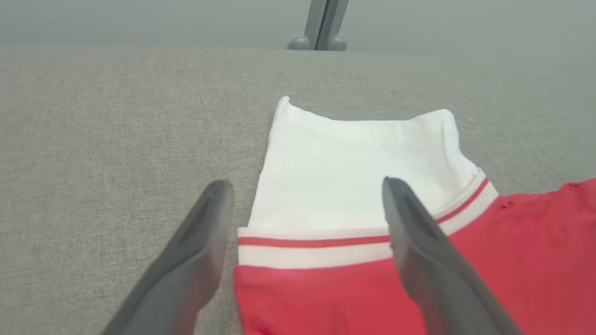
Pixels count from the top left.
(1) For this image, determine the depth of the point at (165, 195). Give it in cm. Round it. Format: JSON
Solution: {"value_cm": 19}
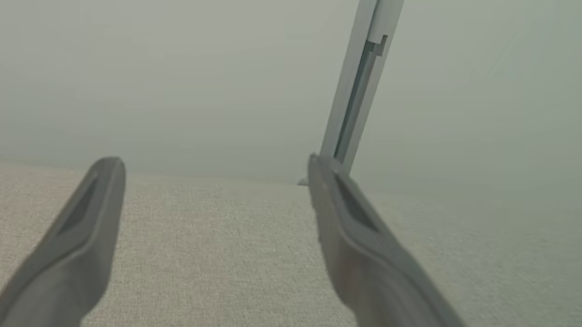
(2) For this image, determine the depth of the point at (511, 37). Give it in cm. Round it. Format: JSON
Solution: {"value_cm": 81}
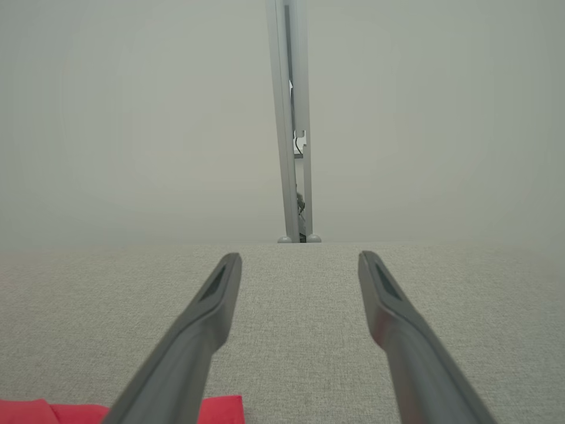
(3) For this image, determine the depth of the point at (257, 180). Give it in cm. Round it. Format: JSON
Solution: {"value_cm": 70}
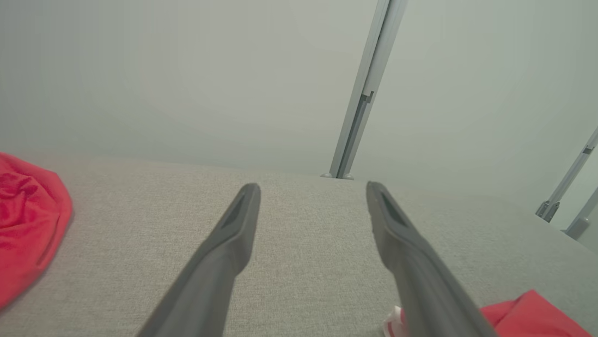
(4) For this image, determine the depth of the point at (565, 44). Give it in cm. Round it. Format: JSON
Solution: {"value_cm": 73}
